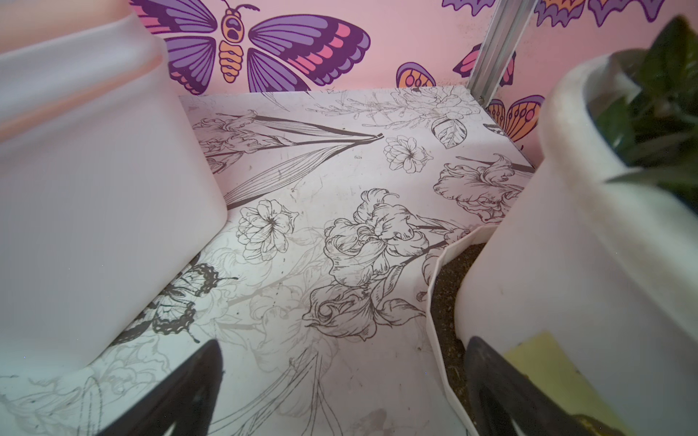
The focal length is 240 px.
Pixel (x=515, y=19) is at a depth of 343 millimetres.
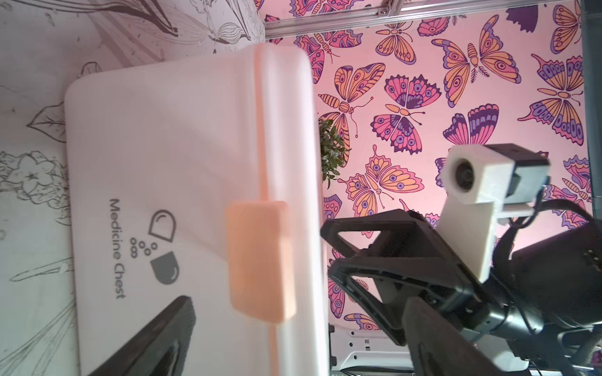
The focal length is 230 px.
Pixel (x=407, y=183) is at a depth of 736 millimetres.
